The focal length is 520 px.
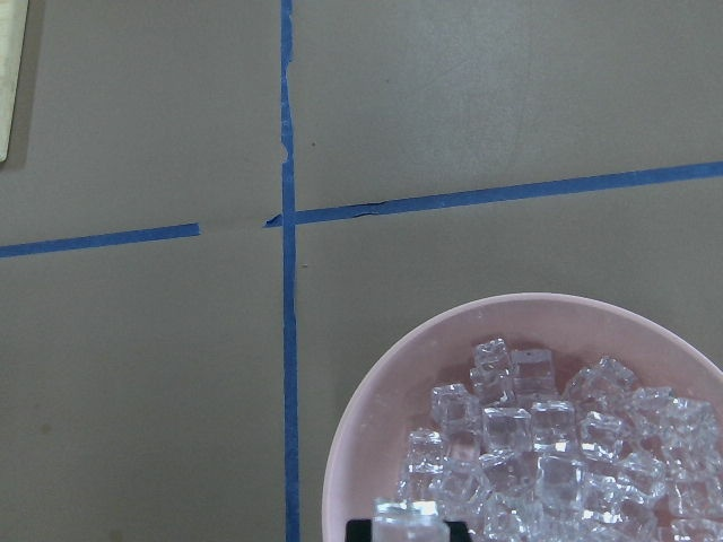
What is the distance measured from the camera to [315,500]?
0.34 m

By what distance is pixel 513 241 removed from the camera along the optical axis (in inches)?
14.08

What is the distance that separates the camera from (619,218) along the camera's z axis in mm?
348

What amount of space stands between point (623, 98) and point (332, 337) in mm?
263

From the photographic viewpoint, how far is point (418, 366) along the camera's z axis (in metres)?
0.28

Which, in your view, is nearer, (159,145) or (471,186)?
(471,186)

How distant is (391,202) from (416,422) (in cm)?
15.7

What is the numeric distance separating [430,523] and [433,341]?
0.13 metres

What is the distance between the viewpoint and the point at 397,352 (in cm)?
25.8

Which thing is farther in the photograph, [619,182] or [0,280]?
[0,280]

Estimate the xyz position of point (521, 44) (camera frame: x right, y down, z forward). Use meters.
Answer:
(0.118, -0.168, 0.389)

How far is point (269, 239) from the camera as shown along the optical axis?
1.287 ft

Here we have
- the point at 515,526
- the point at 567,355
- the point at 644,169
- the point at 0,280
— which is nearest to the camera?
the point at 515,526

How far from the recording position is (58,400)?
0.40m

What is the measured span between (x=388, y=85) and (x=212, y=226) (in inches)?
6.83

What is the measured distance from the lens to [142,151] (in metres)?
0.43

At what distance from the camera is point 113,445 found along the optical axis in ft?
1.25

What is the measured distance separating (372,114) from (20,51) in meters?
0.34

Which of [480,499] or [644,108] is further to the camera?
[644,108]

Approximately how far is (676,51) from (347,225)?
0.858 ft

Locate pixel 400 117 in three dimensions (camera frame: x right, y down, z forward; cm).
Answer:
(2.8, -11.4, 39.4)

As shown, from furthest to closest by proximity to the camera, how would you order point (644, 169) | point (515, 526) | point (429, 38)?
point (429, 38), point (644, 169), point (515, 526)

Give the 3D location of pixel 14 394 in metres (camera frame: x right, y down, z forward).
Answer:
(-0.271, 0.098, 0.405)
